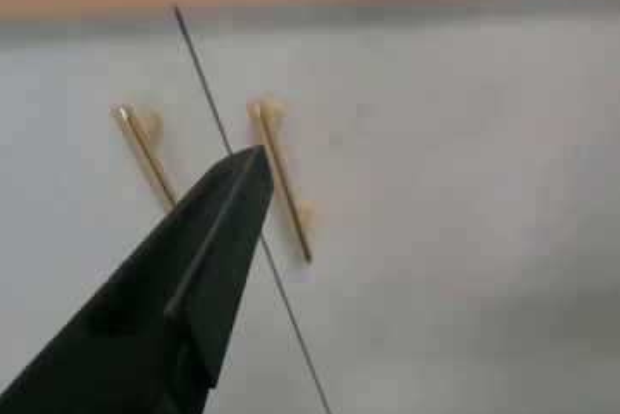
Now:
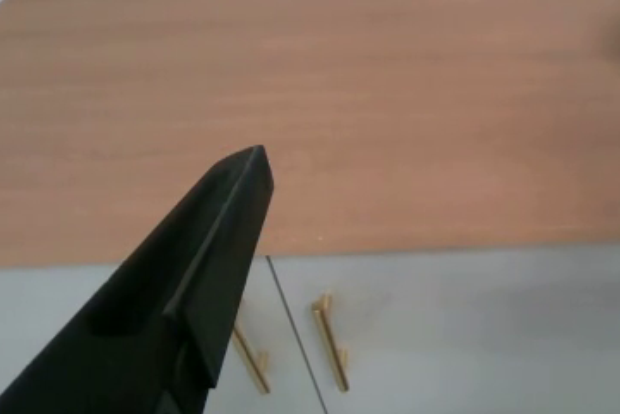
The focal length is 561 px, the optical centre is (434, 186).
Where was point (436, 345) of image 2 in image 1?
[428, 198]
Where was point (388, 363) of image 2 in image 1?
[364, 230]
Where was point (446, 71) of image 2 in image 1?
out of view
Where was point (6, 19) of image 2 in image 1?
out of view
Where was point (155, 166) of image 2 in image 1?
out of view
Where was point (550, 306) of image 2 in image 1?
[586, 121]
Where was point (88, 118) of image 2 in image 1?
out of view
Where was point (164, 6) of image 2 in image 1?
out of view
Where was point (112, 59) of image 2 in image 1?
out of view
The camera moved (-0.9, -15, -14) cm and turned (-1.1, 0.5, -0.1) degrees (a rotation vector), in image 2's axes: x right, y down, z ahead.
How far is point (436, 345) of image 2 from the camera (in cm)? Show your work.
Same point in image 1: (428, 198)
Lens distortion: small
Corrected for the turn = (428, 198) rotated by (1.1, -0.5, 0.1) degrees = (423, 187)
Disparity in y = 187 - 345 = -158 px
Pixels from centre = 187 - 186 = 1 px
Depth = (focal length * move down - pixels from centre * move ahead) / disparity = (561 * (-15) - 1 * (-14)) / (-158) = (-8415 - (-14)) / (-158) = -8401 / (-158) = 53.2 cm
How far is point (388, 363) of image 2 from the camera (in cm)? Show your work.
Same point in image 1: (364, 230)
Lens distortion: small
Corrected for the turn = (364, 230) rotated by (1.1, -0.5, 0.1) degrees = (359, 219)
Disparity in y = 219 - 363 = -144 px
Pixels from centre = 219 - 186 = 33 px
Depth = (focal length * move down - pixels from centre * move ahead) / disparity = (561 * (-15) - 33 * (-14)) / (-144) = (-8415 - (-462)) / (-144) = -7953 / (-144) = 55.2 cm
